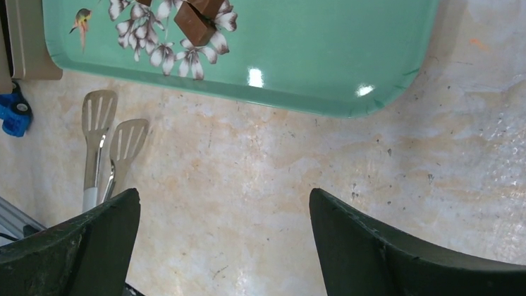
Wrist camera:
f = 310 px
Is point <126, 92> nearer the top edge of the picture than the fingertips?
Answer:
yes
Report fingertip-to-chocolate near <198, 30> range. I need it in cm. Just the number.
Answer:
17.0
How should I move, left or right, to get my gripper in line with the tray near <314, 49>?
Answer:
right
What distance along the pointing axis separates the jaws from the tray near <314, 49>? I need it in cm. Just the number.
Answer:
12.2
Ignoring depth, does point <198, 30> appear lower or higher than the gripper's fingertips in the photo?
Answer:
higher
